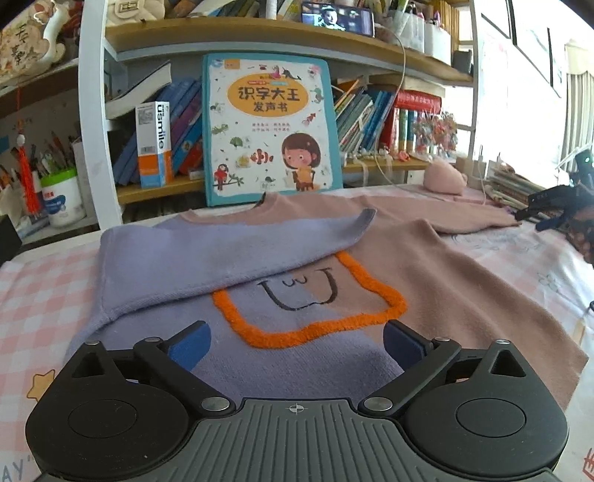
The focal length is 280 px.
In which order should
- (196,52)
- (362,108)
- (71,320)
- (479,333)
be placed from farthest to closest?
(362,108), (196,52), (71,320), (479,333)

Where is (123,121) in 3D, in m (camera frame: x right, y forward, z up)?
(-0.309, 0.377, 0.237)

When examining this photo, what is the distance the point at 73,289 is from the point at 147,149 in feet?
0.83

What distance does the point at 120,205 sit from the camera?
390mm

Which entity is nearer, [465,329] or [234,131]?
[465,329]

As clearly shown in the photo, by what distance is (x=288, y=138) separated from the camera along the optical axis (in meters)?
0.45

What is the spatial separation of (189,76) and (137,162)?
0.18 m

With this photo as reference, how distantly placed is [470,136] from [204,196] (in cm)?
75.8

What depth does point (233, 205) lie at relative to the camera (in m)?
0.44

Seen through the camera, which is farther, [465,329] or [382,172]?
[382,172]

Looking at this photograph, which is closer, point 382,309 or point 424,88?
point 382,309

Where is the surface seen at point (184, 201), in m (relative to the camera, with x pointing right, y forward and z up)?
(-0.194, 0.444, 0.093)

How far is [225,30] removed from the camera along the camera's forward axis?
351 millimetres

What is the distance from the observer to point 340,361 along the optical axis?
148mm

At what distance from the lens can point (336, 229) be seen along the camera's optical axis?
31.7 centimetres

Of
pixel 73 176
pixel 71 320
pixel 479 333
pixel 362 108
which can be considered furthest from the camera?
pixel 362 108

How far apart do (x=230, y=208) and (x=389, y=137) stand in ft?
1.49

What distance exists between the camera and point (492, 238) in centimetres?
34.5

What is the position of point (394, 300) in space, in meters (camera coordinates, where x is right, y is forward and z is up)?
(0.078, 0.213, -0.037)

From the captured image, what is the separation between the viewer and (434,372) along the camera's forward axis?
0.230ft

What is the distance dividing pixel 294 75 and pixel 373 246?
36.2cm

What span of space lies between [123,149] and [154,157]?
3.61 inches

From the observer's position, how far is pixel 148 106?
0.34m
